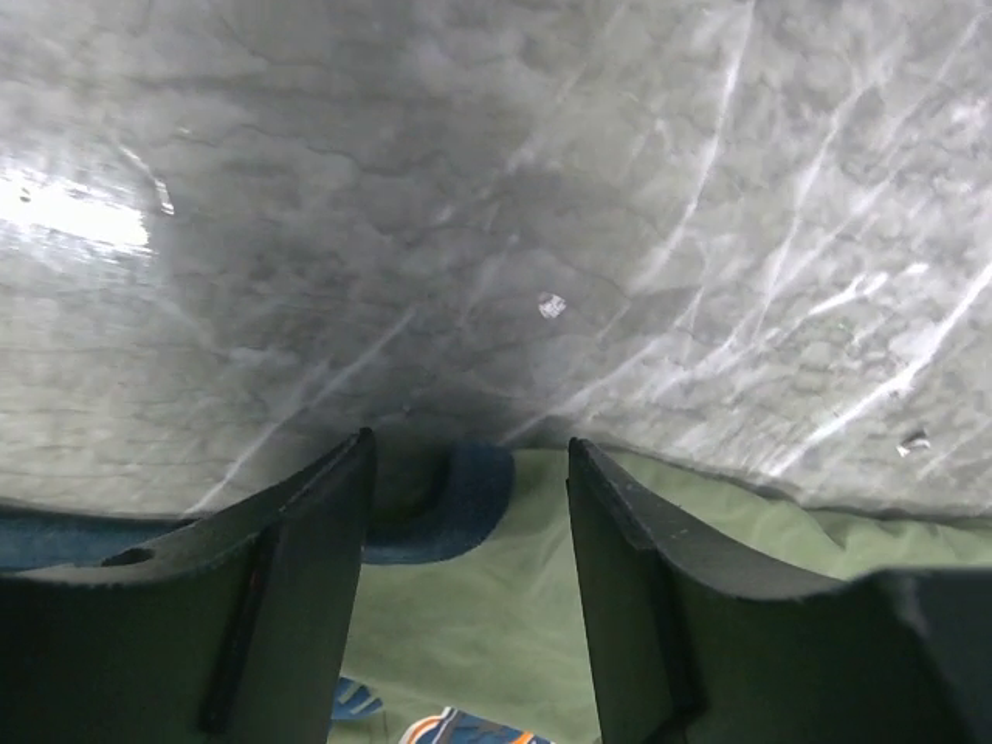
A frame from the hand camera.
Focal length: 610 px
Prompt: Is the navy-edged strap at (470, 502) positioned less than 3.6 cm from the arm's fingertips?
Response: yes

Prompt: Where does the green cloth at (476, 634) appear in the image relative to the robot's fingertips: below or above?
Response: below

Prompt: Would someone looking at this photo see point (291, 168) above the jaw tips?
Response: yes

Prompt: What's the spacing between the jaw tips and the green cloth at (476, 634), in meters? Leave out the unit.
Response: 0.068

